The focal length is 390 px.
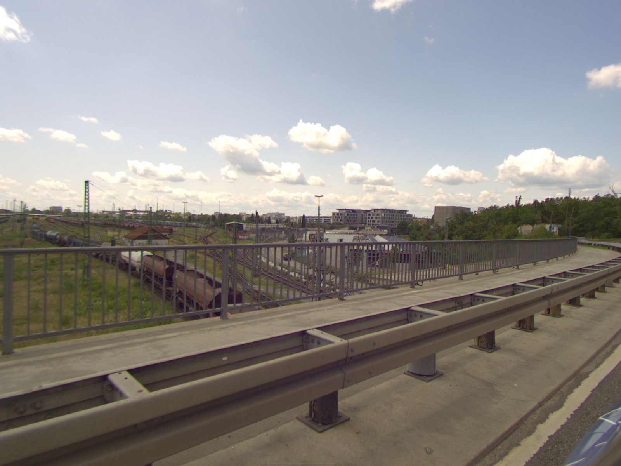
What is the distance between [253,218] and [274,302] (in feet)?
75.5

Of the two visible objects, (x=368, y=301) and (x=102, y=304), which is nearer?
(x=102, y=304)

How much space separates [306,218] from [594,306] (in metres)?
56.6

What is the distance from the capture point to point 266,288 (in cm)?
5702

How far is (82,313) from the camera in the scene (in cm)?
3705

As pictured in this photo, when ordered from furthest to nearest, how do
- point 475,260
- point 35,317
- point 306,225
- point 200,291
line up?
point 306,225 > point 35,317 > point 200,291 > point 475,260

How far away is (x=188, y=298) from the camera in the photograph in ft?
132

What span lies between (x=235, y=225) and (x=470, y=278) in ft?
124

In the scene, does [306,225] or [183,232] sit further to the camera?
[183,232]

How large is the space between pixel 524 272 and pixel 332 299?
129ft

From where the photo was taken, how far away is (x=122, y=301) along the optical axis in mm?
42523

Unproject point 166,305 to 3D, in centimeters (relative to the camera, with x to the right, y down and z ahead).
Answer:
(-1582, 763, 4216)

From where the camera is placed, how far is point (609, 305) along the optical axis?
24.4ft

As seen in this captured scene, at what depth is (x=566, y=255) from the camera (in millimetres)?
20476

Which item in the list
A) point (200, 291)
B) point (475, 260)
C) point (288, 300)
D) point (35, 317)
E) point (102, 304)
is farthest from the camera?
point (288, 300)

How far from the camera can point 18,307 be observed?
40.5 meters

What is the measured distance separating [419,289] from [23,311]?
44252 mm

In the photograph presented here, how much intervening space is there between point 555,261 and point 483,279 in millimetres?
9097

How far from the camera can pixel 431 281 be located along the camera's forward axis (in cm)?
952

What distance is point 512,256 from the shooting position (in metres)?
12.8

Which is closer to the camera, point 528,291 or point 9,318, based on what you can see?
point 528,291

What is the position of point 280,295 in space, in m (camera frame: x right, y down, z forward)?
(-4.03, 8.08, 52.21)

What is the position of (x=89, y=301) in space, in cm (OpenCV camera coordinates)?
(-2429, 722, 4195)
